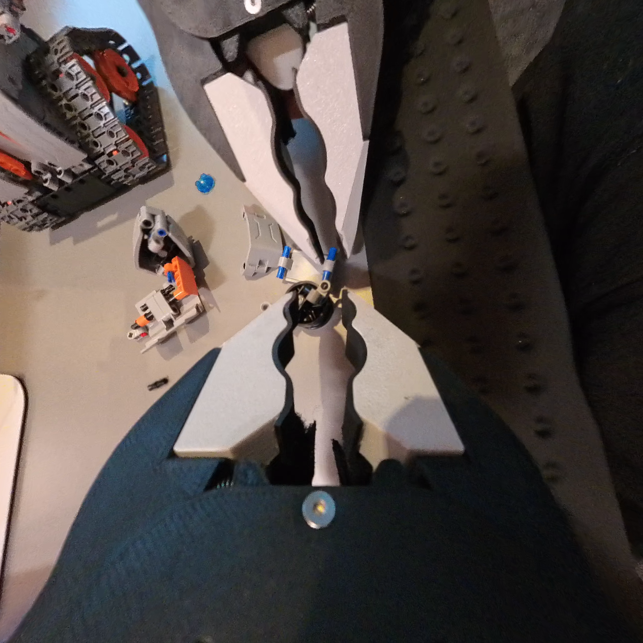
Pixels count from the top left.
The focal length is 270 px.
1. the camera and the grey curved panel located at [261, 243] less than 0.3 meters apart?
Yes.
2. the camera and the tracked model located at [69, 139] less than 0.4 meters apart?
Yes.
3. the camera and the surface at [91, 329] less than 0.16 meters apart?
No.
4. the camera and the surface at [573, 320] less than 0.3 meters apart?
Yes.
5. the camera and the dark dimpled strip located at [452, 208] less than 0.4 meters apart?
Yes.
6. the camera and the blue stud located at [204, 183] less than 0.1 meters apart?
No.
